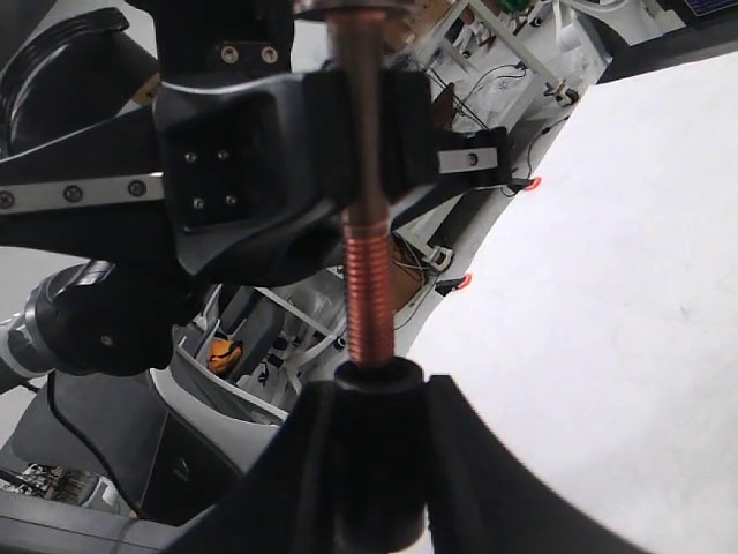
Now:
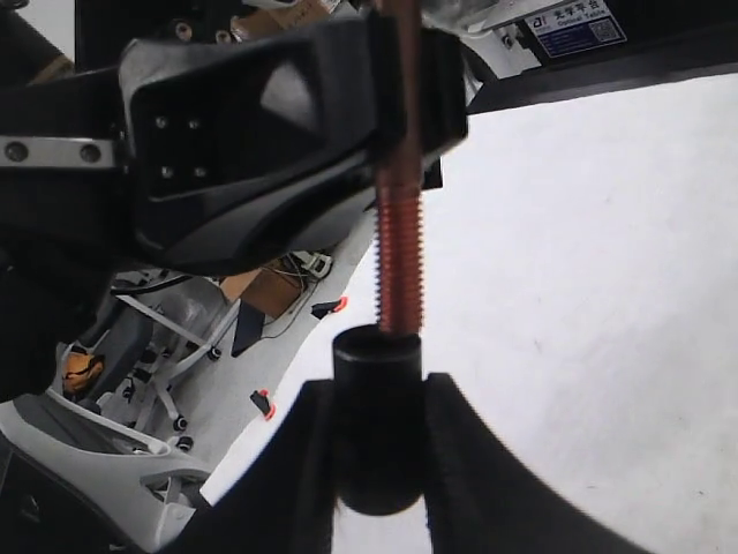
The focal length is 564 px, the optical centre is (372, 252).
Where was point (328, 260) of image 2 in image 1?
[448, 253]
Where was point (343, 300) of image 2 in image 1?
[467, 277]
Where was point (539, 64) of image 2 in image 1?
[682, 24]
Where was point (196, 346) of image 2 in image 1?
[323, 336]
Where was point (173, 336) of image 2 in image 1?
[302, 326]
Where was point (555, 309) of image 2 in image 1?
[704, 274]
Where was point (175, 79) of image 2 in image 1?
moved
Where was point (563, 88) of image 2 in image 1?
[711, 44]
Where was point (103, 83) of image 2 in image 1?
moved
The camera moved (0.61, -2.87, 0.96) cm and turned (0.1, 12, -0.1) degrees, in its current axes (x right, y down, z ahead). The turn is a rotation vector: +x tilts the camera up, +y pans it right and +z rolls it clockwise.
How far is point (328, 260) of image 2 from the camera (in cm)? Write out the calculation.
Same point in image 1: (448, 253)
Lens distortion: small
With the camera's turn undone = (448, 253) rotated by (-0.1, -12, 0.1) degrees = (329, 254)
Shift in y = 254 − 260 = -6 px, too small to triangulate
Depth by eye ≈ 282.6 cm
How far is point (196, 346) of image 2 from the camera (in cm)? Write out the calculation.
Same point in image 1: (323, 336)
Lens distortion: small
With the camera's turn undone = (323, 336) rotated by (-0.1, -12, 0.1) degrees = (200, 340)
Shift in y = 340 − 346 = -6 px, too small to triangulate
Depth by eye ≈ 321.9 cm
